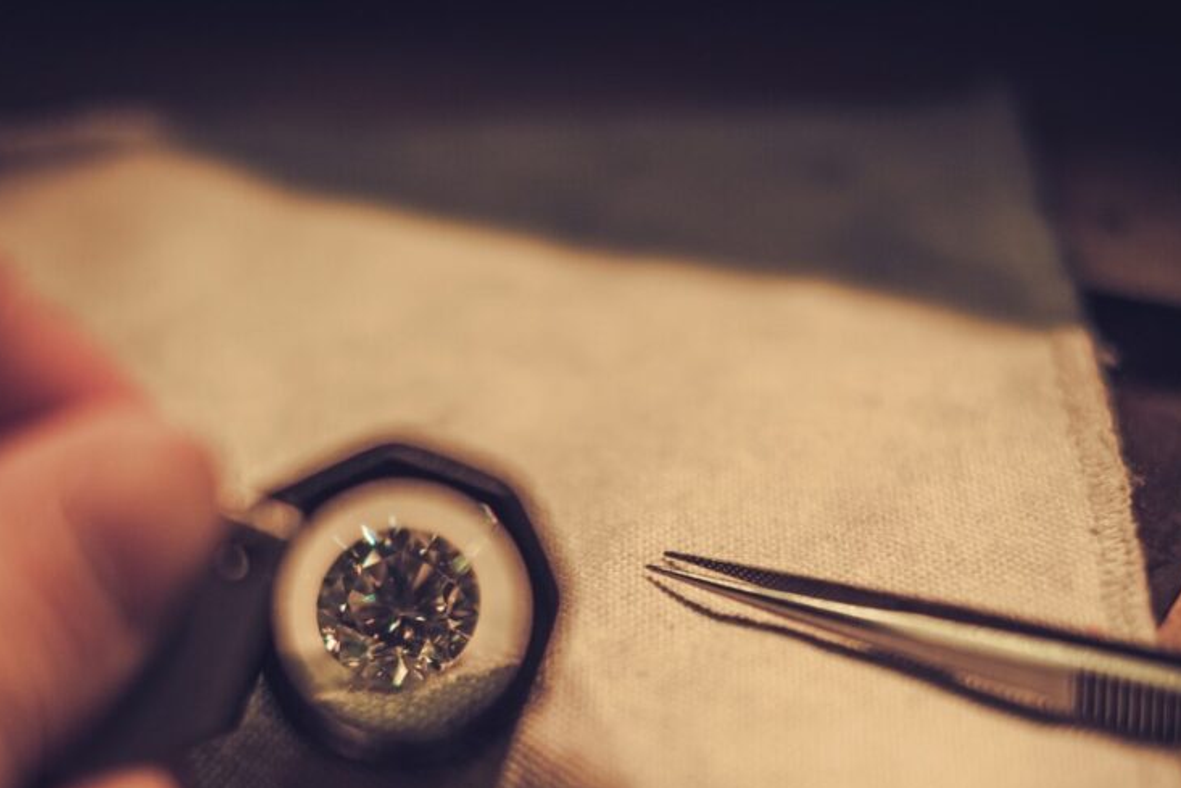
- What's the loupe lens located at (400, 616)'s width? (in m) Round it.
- About 0.02 metres
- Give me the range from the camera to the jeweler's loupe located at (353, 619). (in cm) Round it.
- About 10 centimetres
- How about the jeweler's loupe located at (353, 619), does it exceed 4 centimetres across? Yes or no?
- No
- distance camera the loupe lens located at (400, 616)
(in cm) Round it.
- About 10 centimetres
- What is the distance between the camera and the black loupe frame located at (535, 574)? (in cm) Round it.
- About 10 centimetres
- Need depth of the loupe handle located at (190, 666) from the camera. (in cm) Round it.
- About 8 centimetres
